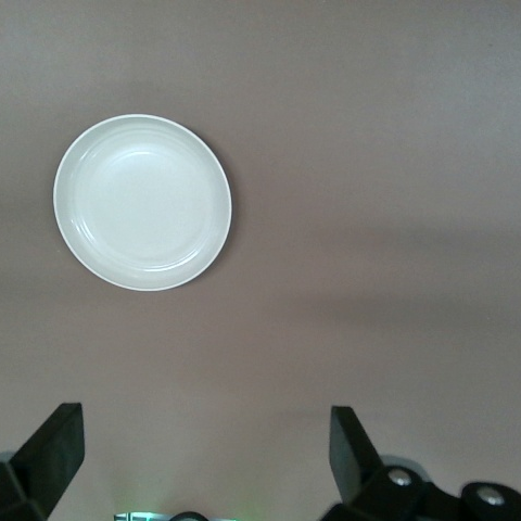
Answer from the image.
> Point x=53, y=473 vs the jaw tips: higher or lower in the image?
Lower.
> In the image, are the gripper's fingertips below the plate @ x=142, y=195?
Yep.
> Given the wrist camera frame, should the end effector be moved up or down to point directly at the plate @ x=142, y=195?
up
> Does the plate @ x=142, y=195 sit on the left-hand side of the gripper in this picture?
Yep.
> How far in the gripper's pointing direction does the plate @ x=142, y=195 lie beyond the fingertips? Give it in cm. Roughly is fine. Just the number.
33
